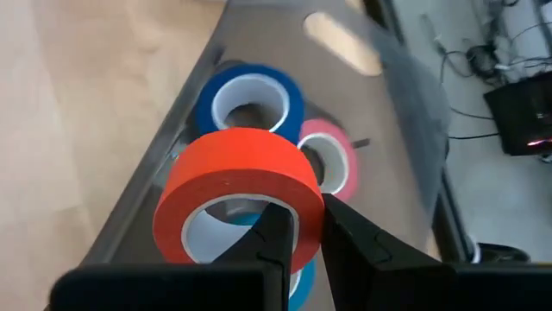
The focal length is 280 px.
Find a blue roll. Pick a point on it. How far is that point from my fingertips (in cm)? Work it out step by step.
Where the fingertips would meet: at (304, 205), depth ≈ 10.9 cm
Blue roll: at (247, 83), depth ≈ 16.5 cm
Ahead = object depth - fingertip depth = 16.5 - 10.9 = 5.6 cm
Right of the fingertips ≈ -2.8 cm
Down from the fingertips ≈ -6.2 cm
Total distance = sqrt(ahead^2 + right^2 + down^2) = sqrt(5.6^2 + (-2.8)^2 + (-6.2)^2) = 8.8 cm
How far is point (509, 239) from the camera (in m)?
1.686
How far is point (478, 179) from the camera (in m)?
1.650
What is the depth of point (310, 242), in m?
0.098
